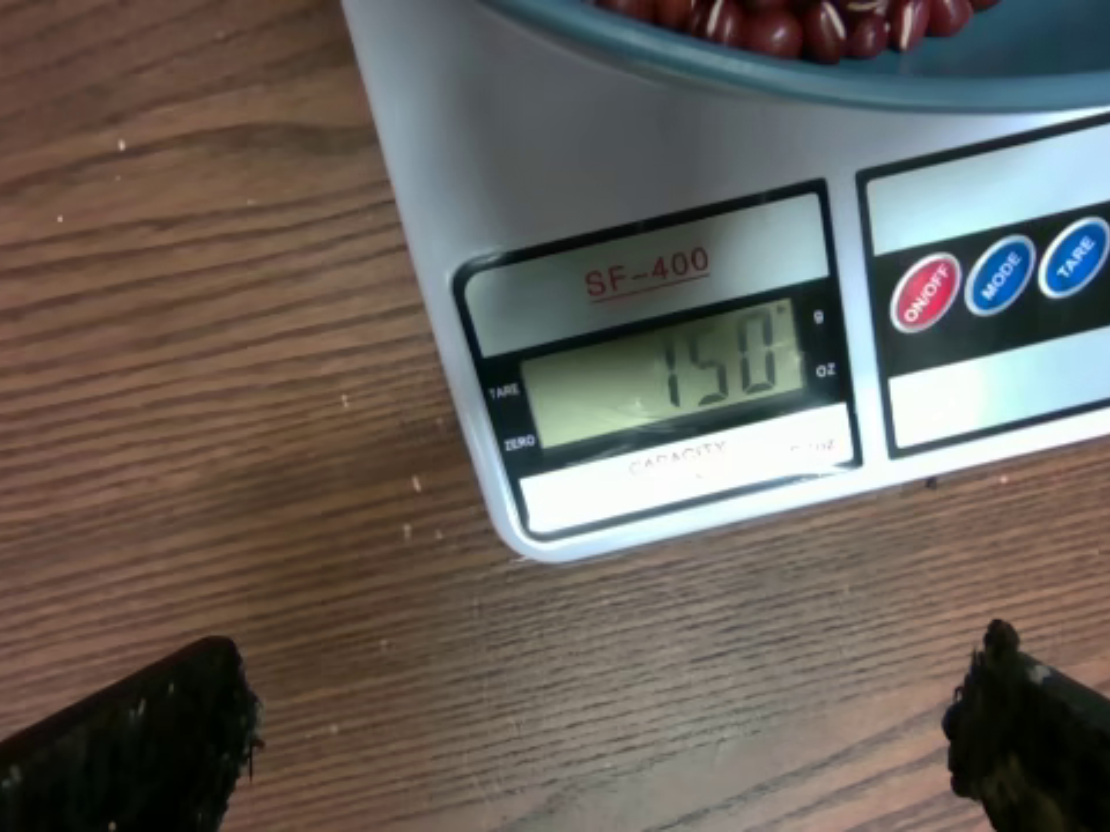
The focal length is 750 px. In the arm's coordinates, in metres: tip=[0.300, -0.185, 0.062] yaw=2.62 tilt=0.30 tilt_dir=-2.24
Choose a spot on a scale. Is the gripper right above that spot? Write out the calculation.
Scale: pixel (789, 303)
Where the gripper would land: (602, 543)
Gap right in the picture ~ 0.033 m
Gap up in the picture ~ 0.048 m
Picture right, in the arm's axes = (cos(yaw), sin(yaw)) = (cos(2.62), sin(2.62)) = (-0.867, 0.498)
Picture up, in the arm's axes = (-sin(yaw), cos(yaw)) = (-0.498, -0.867)
Move = gap right * picture right + gap up * picture up = 0.033 * (-0.867, 0.498) + 0.048 * (-0.498, -0.867) = (-0.053, -0.025) m
Goal = tip + move = (0.300, -0.185) + (-0.053, -0.025) = (0.247, -0.210) m
Distance to move = sqrt((-0.053)**2 + (-0.025)**2) = 0.059 m
Lined up (within 0.02 m)? 0.059 >= 0.02, so no
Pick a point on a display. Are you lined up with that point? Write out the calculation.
Display: pixel (718, 361)
Where the gripper would land: (602, 543)
Gap right in the picture ~ 0.021 m
Gap up in the picture ~ 0.038 m
Picture right, in the arm's axes = (cos(yaw), sin(yaw)) = (cos(2.62), sin(2.62)) = (-0.867, 0.498)
Picture up, in the arm's axes = (-sin(yaw), cos(yaw)) = (-0.498, -0.867)
Move = gap right * picture right + gap up * picture up = 0.021 * (-0.867, 0.498) + 0.038 * (-0.498, -0.867) = (-0.037, -0.022) m
Goal = tip + move = (0.300, -0.185) + (-0.037, -0.022) = (0.263, -0.207) m
Distance to move = sqrt((-0.037)**2 + (-0.022)**2) = 0.043 m
Lined up (within 0.02 m)? 0.043 >= 0.02, so no
